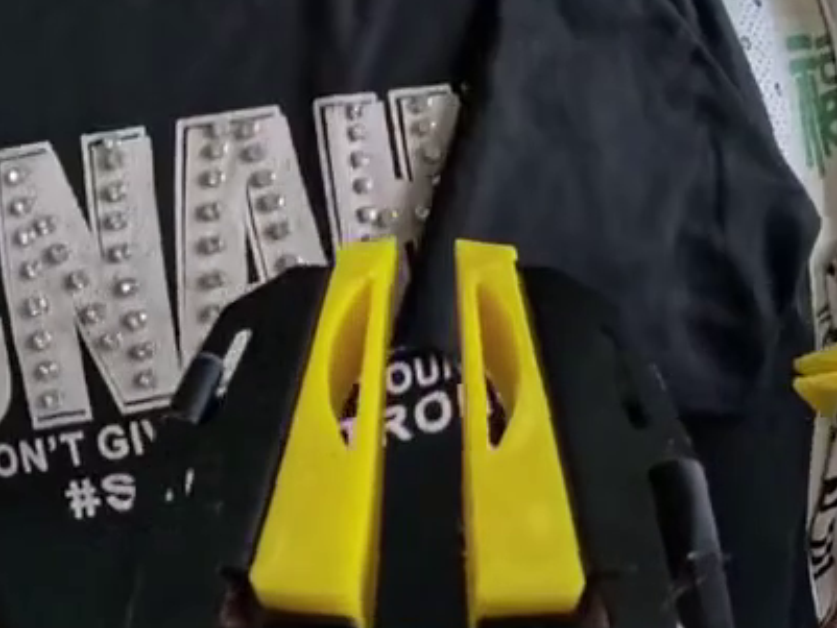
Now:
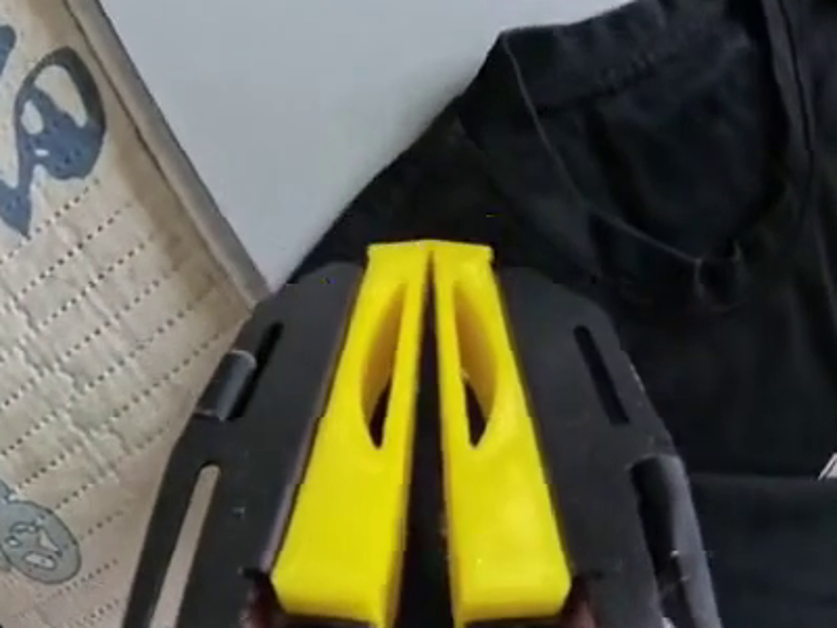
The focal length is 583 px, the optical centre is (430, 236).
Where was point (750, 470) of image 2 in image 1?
[127, 70]
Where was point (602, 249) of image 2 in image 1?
out of view
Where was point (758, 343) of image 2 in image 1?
out of view
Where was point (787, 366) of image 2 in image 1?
out of view
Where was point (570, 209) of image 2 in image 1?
out of view
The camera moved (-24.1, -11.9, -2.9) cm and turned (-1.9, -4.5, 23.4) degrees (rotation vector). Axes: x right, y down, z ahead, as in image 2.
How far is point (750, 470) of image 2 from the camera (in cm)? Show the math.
Match in image 1: (127, 70)
Lens distortion: too large to triangulate
Depth: about 21.6 cm
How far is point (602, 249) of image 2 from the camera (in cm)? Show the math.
Match in image 1: out of view, so can't triangulate
Depth: about 20.8 cm
